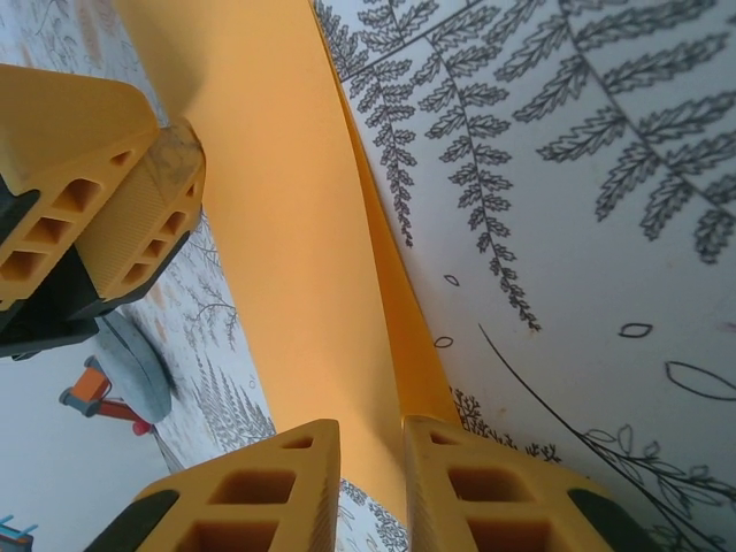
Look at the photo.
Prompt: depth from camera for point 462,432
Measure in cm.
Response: 8.2

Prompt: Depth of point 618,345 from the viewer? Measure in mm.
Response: 62

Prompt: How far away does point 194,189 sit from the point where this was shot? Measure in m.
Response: 0.156

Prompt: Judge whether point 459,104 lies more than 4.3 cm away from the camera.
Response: Yes

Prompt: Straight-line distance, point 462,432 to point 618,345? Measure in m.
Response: 0.033

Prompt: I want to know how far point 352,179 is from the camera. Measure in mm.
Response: 93

